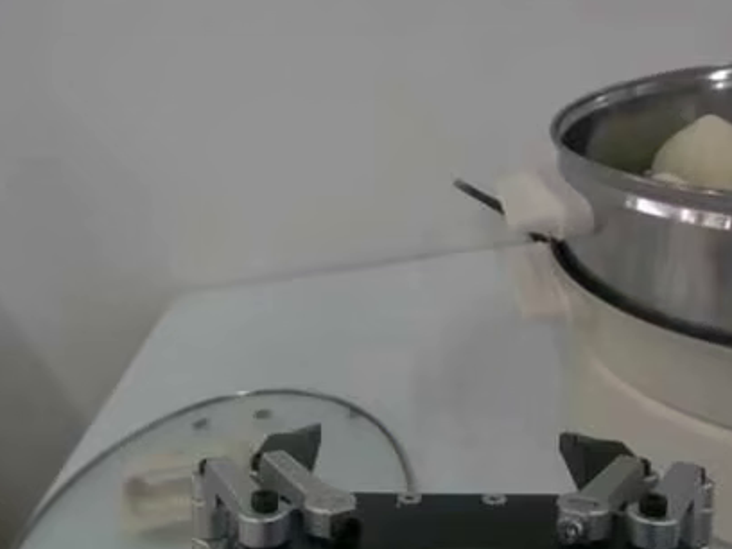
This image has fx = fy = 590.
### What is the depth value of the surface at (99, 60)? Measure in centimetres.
~63.8 centimetres

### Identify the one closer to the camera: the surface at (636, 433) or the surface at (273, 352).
The surface at (636, 433)

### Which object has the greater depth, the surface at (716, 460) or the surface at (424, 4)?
The surface at (424, 4)

